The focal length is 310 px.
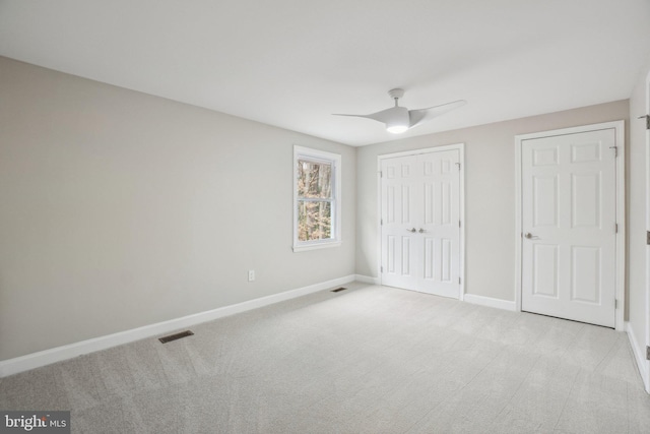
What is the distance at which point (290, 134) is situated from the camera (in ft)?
14.5

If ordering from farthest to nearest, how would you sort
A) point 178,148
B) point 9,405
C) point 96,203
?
point 178,148 → point 96,203 → point 9,405

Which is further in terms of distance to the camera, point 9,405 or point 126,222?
point 126,222

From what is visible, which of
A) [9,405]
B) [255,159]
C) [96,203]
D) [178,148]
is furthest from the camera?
[255,159]

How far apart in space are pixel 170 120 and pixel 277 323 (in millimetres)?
2466

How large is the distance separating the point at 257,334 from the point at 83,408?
1.45m

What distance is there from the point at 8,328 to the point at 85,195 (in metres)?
1.14

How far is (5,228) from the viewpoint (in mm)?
2316

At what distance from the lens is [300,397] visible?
81.5 inches

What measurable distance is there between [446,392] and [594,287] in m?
2.48

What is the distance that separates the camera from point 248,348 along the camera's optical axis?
2.82 meters

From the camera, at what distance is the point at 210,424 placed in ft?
5.93

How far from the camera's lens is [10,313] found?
7.70ft

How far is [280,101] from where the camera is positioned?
321 cm

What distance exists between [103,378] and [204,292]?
1280mm

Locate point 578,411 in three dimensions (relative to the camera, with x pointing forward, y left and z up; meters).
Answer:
(1.94, -1.60, -1.23)

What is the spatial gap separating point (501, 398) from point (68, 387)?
3.01m

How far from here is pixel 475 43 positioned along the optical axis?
6.94ft

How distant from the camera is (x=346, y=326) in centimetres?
335

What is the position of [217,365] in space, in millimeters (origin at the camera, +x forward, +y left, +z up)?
(2504, 876, -1212)

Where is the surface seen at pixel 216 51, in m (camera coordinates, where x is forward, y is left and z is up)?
(2.23, 0.79, 1.21)

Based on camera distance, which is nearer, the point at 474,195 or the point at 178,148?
the point at 178,148

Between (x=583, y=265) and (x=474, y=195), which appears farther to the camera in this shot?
(x=474, y=195)
